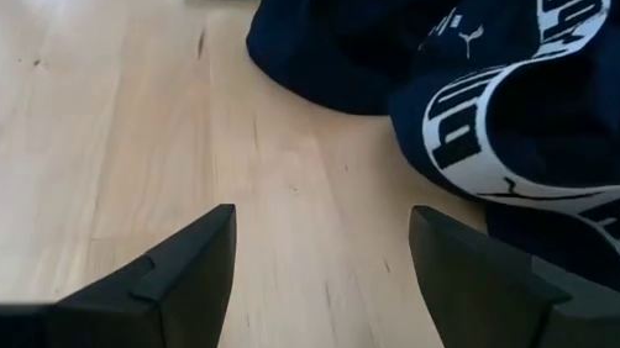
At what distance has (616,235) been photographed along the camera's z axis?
0.466 feet

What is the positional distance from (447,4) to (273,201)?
0.131 m

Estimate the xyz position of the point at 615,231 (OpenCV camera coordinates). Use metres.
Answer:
(0.104, 0.019, 0.142)

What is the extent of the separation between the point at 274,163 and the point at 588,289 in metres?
0.134

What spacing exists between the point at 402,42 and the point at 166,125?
12.4 centimetres

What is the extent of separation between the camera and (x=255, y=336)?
0.447 ft

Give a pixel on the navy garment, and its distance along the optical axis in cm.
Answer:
[536, 98], 15.4 cm

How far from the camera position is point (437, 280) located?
9.2 cm

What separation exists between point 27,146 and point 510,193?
20.5 centimetres

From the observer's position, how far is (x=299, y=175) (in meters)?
0.180

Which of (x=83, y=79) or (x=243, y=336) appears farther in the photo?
(x=83, y=79)

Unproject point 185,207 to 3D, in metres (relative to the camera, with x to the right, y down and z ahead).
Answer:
(-0.052, 0.014, 0.165)

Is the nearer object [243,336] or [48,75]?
[243,336]

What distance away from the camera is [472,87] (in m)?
0.149

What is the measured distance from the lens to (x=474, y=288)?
79 millimetres

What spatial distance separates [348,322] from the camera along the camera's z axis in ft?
0.465

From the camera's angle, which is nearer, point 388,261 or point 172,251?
point 172,251

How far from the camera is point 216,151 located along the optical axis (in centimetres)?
18.6
